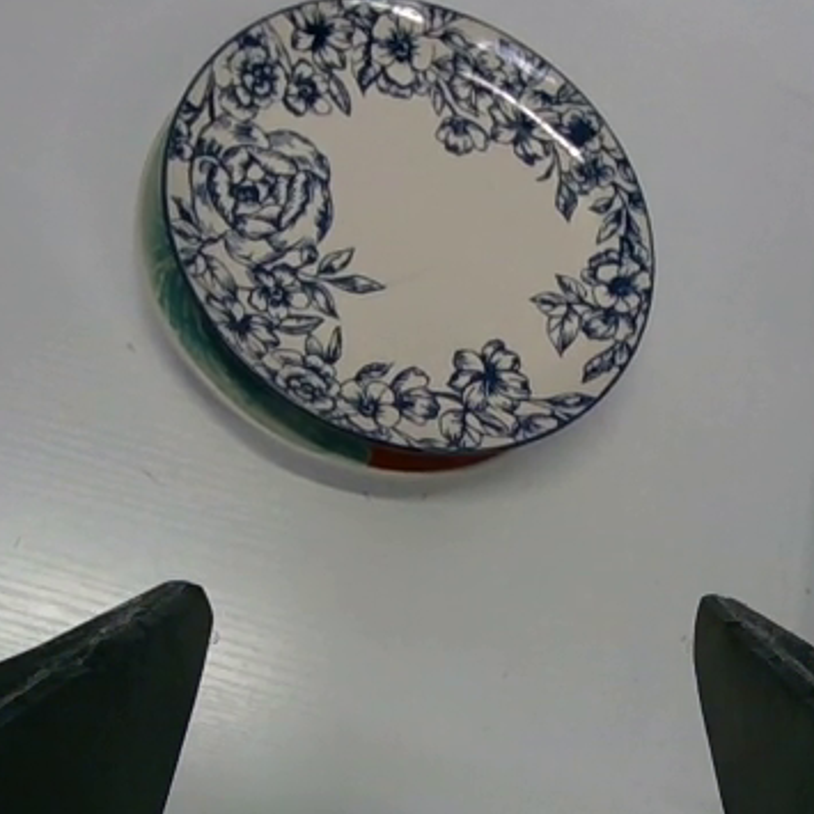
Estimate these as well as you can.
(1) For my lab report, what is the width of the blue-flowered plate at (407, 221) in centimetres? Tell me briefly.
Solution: Around 21.4cm, I'd say.
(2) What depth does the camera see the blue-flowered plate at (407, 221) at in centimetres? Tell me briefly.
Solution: 39.6cm.
